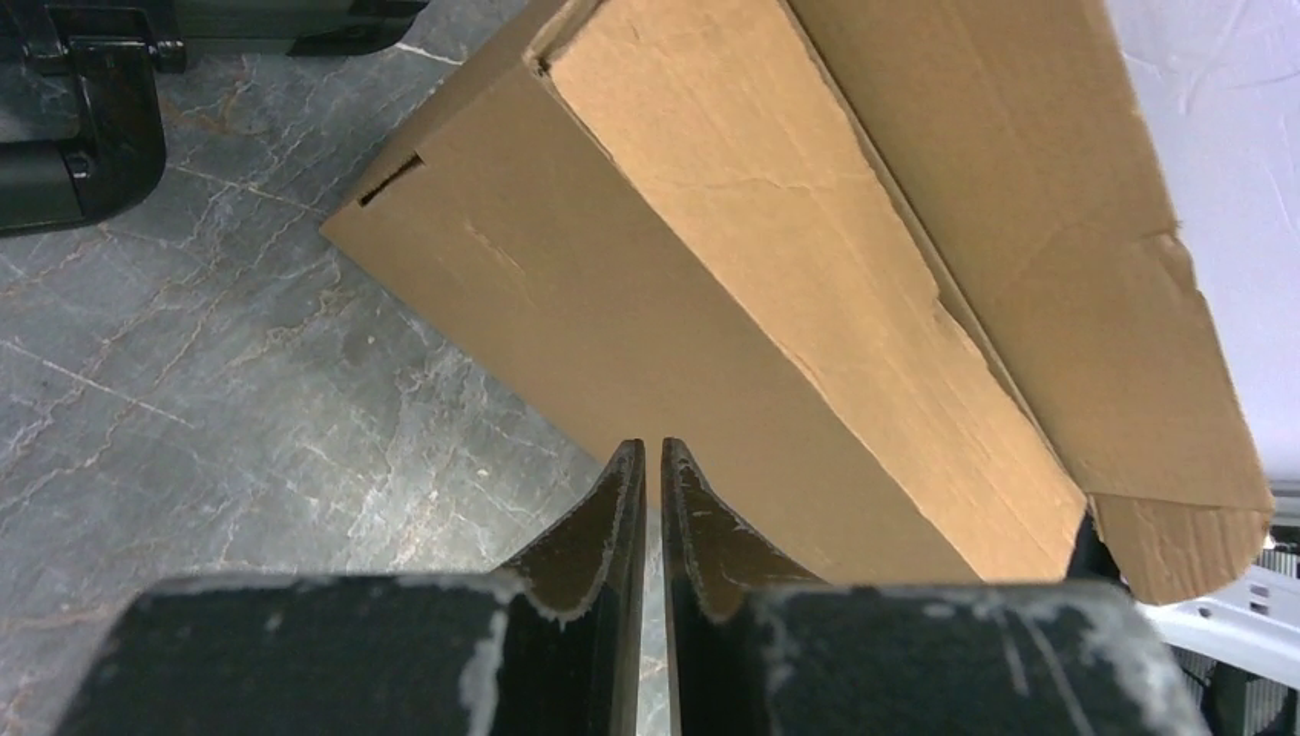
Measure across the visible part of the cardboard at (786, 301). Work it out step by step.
True size ≈ 25.8 cm
Endpoints: (407, 301), (1201, 301)
Size in the image = 1201 - 407 = 794 px
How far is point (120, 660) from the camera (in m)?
0.031
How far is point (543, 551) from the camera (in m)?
0.086
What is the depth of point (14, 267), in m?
0.199
